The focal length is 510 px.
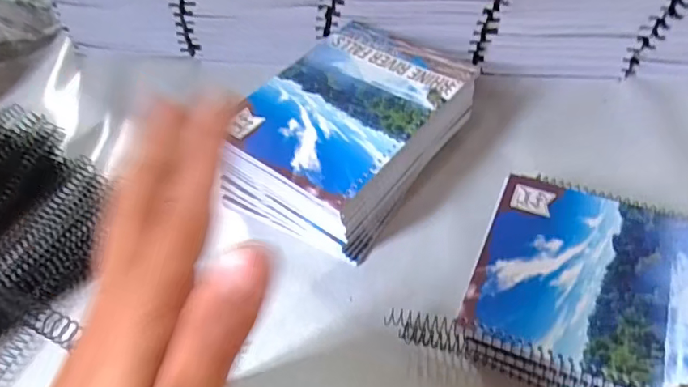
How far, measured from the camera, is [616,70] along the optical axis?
20.86 inches

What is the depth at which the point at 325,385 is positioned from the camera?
0.36 meters

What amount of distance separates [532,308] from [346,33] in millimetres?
310

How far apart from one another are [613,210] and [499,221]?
0.09m

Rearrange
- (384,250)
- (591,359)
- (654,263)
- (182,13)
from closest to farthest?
(591,359) → (654,263) → (384,250) → (182,13)

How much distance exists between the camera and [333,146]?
16.03 inches

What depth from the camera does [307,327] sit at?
388 mm

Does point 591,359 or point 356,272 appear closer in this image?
point 591,359

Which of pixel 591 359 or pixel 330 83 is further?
pixel 330 83

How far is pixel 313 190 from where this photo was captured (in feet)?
1.24

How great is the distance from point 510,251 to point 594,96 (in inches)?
9.69

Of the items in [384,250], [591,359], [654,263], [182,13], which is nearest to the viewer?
[591,359]

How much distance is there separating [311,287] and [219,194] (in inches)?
5.28

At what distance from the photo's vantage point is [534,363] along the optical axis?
12.96 inches

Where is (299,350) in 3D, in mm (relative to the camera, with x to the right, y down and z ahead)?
(-33, 116, 377)

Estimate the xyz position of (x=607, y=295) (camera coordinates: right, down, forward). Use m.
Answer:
(0.182, 0.071, 0.350)

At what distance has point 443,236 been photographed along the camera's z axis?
1.423ft

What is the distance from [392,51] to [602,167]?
8.77 inches

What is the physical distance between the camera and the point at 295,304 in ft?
1.31

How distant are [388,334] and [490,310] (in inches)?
3.10

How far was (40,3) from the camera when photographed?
63.3 centimetres

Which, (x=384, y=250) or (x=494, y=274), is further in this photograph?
(x=384, y=250)

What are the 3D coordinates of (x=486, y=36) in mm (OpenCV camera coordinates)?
(148, -163, 527)
